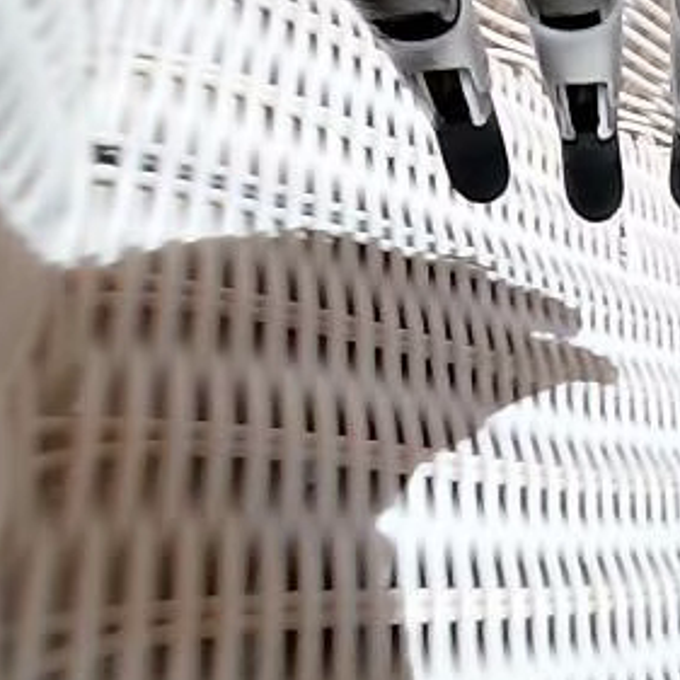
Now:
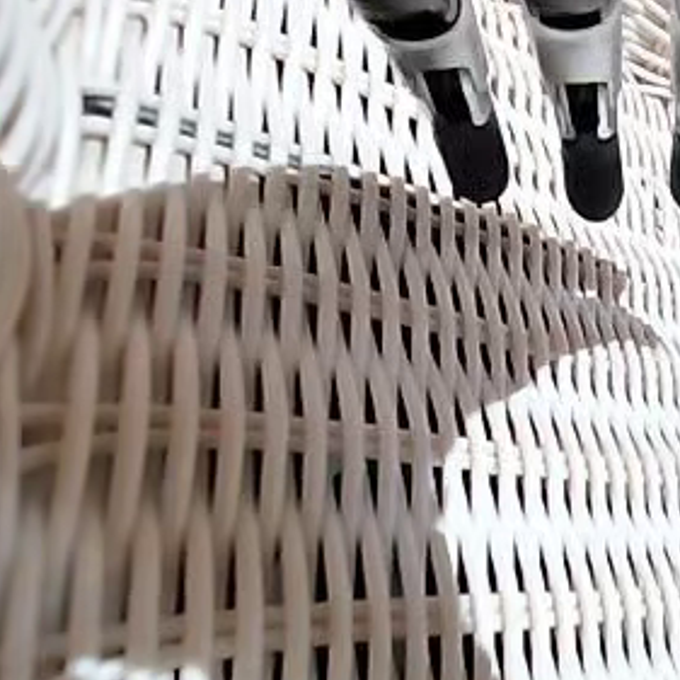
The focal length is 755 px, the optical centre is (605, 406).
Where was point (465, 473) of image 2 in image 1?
[428, 479]
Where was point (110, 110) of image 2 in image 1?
[116, 158]
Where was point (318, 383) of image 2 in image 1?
[295, 399]
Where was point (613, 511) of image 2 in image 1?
[567, 517]
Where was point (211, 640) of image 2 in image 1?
[194, 622]
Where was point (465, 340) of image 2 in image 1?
[435, 360]
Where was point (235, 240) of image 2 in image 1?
[225, 273]
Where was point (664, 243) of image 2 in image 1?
[632, 268]
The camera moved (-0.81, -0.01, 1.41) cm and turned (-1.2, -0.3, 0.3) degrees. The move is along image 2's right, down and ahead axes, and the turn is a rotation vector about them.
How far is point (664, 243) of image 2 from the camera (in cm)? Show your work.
Same point in image 1: (632, 268)
Lens distortion: small
Without the rotation = (632, 268) rotated by (1.2, 0.3, -0.3) degrees = (635, 251)
Shift in x = 635 − 664 = -29 px
Pixels from centre = 635 − 605 = 30 px
Depth = (focal length × move right − pixels from centre × move ahead) / shift = (755 × (-0.81) − 30 × 1.41) / (-29) = (-611.55 − 42.3) / (-29) = -653.85 / (-29) = 22.5 cm
